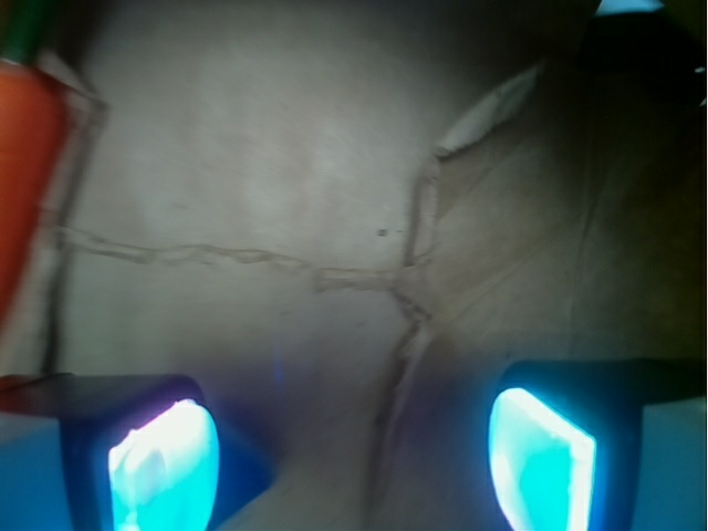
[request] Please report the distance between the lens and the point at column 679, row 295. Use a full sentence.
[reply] From where the picture was taken, the point at column 679, row 295 is about 90 millimetres away.
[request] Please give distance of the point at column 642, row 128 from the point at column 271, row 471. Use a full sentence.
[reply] The point at column 271, row 471 lies at a distance from the point at column 642, row 128 of about 145 millimetres.
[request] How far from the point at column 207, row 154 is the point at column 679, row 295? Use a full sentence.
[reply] The segment joining the point at column 679, row 295 and the point at column 207, row 154 has a length of 138 millimetres.
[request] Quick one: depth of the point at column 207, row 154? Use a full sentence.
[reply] In this image, the depth of the point at column 207, row 154 is roughly 105 millimetres.
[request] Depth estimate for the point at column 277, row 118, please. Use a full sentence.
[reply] The point at column 277, row 118 appears at a camera distance of 105 millimetres.
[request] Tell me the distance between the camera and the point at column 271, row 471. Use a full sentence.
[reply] Measured from the camera, the point at column 271, row 471 is 111 millimetres away.
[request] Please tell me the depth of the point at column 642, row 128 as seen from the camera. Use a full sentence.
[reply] The depth of the point at column 642, row 128 is 90 millimetres.
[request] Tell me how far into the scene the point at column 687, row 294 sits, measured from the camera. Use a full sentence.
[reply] The point at column 687, row 294 sits 89 millimetres from the camera.
